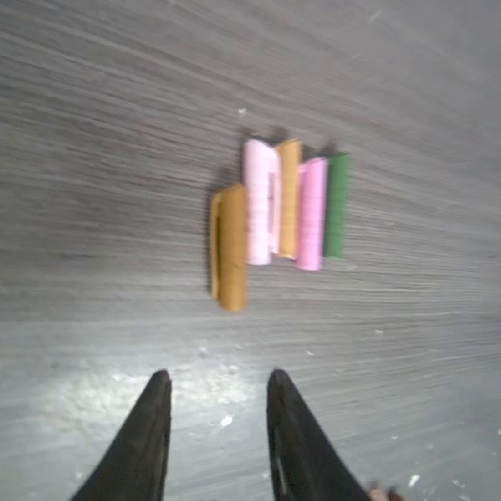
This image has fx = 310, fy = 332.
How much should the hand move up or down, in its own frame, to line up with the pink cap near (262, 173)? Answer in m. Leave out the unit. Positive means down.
-0.037

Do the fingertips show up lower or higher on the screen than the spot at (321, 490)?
higher

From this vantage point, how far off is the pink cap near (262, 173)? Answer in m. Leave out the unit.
0.152

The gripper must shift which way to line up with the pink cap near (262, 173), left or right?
right

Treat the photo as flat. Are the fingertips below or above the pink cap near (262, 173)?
below

